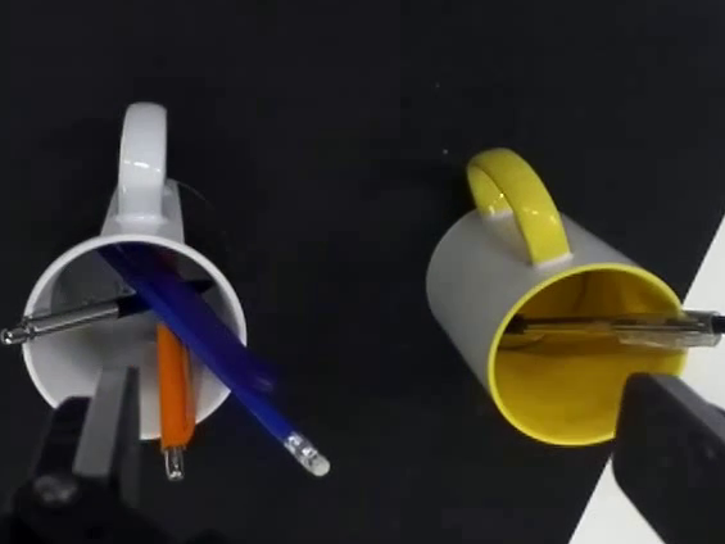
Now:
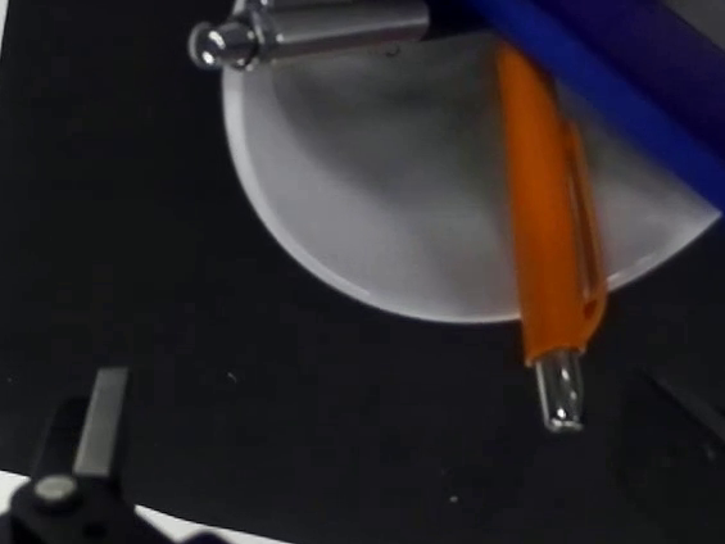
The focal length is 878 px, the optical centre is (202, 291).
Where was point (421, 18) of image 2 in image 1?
[114, 309]
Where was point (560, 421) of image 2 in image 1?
[172, 477]
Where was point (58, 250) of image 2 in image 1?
out of view
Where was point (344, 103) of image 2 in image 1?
[109, 342]
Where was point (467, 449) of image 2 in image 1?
[237, 542]
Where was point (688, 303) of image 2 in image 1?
[340, 437]
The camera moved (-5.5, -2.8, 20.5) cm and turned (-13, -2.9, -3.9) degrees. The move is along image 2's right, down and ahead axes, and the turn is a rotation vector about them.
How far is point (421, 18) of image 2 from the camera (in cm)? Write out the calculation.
In image 1: (114, 309)
Lens distortion: small
With the camera's turn undone = (114, 309) rotated by (13, 2.9, 3.9) degrees = (163, 103)
Shift in x = 163 − 421 = -258 px
Pixels from centre = 163 − 202 = -39 px
Depth = (focal length × move right − pixels from centre × move ahead) ÷ shift = (878 × (-5.5) − (-39) × 20.5) ÷ (-258) = (-4829 − (-799.5)) ÷ (-258) = -4029.5 ÷ (-258) = 15.6 cm
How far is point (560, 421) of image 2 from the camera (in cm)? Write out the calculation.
In image 1: (172, 477)
Lens distortion: small
With the camera's turn undone = (172, 477) rotated by (13, 2.9, 3.9) degrees = (211, 274)
Shift in x = 211 − 560 = -349 px
Pixels from centre = 211 − 202 = 9 px
Depth = (focal length × move right − pixels from centre × move ahead) ÷ shift = (878 × (-5.5) − 9 × 20.5) ÷ (-349) = (-4829 − 184.5) ÷ (-349) = -5013.5 ÷ (-349) = 14.4 cm
